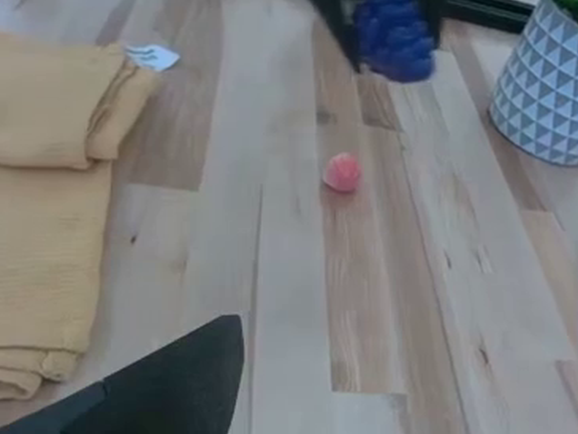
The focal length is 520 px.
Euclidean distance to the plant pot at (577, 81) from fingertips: 42 cm.
